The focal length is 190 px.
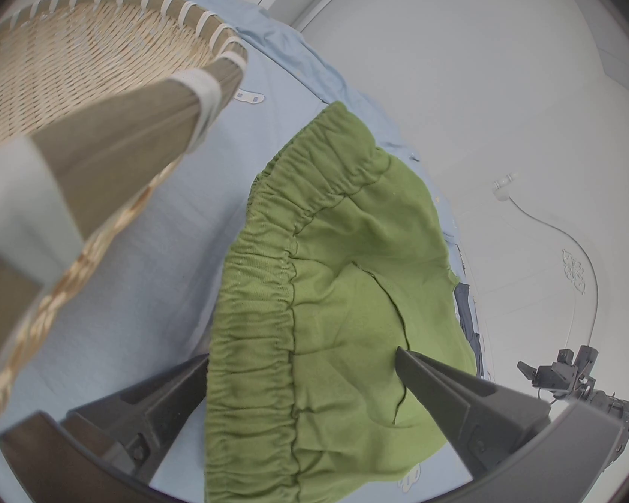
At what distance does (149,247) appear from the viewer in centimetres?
7.1

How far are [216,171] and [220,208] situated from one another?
0.030 meters

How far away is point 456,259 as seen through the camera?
76.4 cm

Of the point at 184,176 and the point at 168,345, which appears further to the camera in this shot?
the point at 184,176

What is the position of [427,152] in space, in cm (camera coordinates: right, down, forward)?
(92.6, -81.2, 136.5)

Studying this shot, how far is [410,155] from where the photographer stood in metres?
0.579

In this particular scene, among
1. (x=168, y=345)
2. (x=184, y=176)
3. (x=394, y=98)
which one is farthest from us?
(x=394, y=98)

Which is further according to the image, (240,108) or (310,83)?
(310,83)

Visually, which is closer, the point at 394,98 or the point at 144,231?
the point at 144,231

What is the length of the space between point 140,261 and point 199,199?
4.8cm

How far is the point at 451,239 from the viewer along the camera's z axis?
717mm

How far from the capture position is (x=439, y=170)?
1470 millimetres

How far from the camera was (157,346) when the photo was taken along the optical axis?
0.192ft

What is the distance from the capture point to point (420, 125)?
121.0 centimetres

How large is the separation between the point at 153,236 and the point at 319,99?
0.461 metres

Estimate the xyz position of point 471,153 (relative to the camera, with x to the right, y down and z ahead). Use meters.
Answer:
(1.334, -0.834, 1.282)

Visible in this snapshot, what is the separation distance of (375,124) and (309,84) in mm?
201

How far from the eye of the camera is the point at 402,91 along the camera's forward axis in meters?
1.052

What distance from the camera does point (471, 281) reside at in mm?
871

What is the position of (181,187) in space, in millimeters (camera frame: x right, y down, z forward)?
(-74, -37, 93)

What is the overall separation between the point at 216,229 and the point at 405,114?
1627 mm

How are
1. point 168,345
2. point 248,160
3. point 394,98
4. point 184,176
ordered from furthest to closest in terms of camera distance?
1. point 394,98
2. point 248,160
3. point 184,176
4. point 168,345
